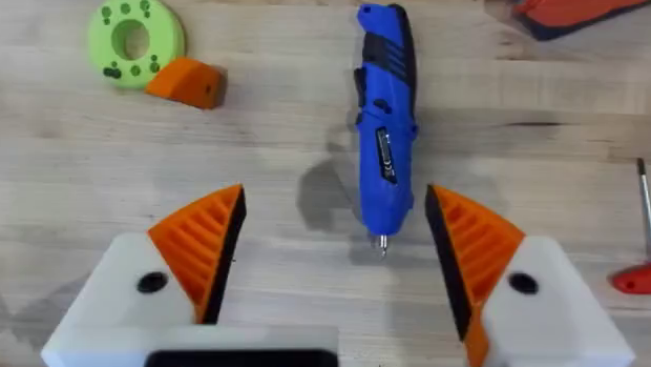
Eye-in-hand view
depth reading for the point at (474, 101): 0.358 m
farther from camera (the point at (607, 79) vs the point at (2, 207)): the point at (2, 207)
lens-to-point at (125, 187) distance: 0.396 m
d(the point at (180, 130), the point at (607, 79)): 0.409 m
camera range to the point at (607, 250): 0.362 m
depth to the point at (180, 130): 0.386 m
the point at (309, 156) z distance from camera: 0.377 m
